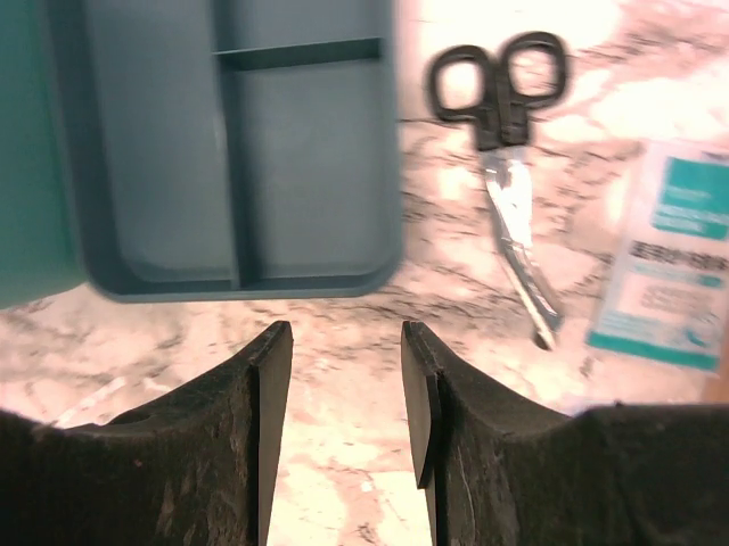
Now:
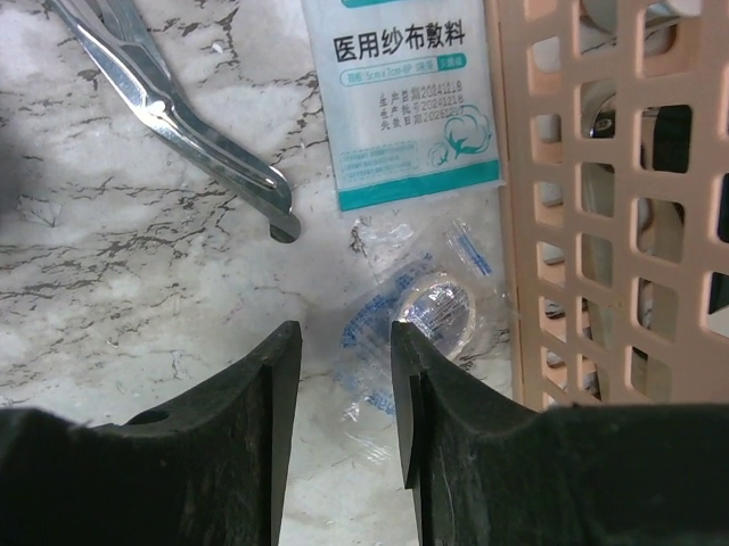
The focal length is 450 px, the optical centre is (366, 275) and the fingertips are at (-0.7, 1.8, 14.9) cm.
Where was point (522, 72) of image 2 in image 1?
out of view
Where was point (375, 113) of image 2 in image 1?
[641, 294]
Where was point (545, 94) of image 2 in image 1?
out of view
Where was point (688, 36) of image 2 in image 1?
out of view
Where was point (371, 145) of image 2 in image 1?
[628, 312]
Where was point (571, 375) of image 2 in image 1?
out of view
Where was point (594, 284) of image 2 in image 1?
out of view
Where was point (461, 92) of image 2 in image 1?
[710, 304]
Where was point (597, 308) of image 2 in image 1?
out of view
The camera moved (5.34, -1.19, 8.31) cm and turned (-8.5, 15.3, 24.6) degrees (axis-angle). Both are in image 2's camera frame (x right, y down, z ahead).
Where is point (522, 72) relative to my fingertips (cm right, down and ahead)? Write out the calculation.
Same point in image 1: out of view, so can't triangulate
Depth by eye ≈ 13.8 cm
Right of the camera = (x - centre x) × depth / focal length = (522 - 366) × 13.8 / 450 = 4.8 cm
Down from the camera = (y - centre y) × depth / focal length = (72 - 275) × 13.8 / 450 = -6.2 cm
Offset = (right, down, depth) - fingertips = (4.8, -6.2, 13.8) - (-0.7, 1.8, 14.9) = (5.5, -8.0, -1.1) cm
If I closed now, would that point be between the fingertips? no
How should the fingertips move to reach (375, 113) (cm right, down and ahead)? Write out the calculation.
Same point in image 1: (641, 294)
Lens distortion: small
Without the rotation = (641, 294) rotated by (8.5, -15.3, -24.6) degrees = (475, 148)
Disparity in x = 475 - 375 = 100 px
Pixels from centre = 475 - 366 = 109 px
Depth = (focal length × move right - pixels from centre × move ahead) / disparity = (450 × 5.34 - 109 × 8.31) / 100 = (2403 - 905.79) / 100 = 1497.21 / 100 = 15.0 cm
Right of the camera = (x - centre x) × depth / focal length = (375 - 366) × 15.0 / 450 = 0.3 cm
Down from the camera = (y - centre y) × depth / focal length = (113 - 275) × 15.0 / 450 = -5.4 cm
Offset = (right, down, depth) - fingertips = (0.3, -5.4, 15.0) - (-0.7, 1.8, 14.9) = (1.0, -7.2, 0.1) cm
If I closed now, would that point be between the fingertips? no
